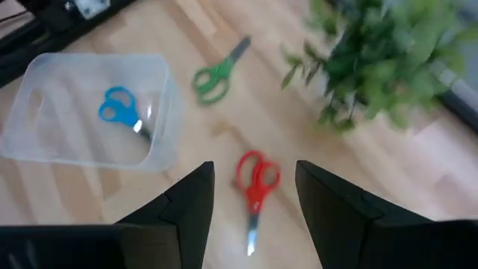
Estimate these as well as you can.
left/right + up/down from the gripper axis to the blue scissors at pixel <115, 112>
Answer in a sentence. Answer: The gripper should go 7.8 inches left and 1.8 inches down.
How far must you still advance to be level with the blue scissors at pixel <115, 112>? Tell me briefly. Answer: Estimated 10.3 inches.
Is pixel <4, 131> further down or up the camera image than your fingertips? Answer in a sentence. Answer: Pixel <4, 131> is further up in the camera image.
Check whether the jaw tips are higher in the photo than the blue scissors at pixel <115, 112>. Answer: No.
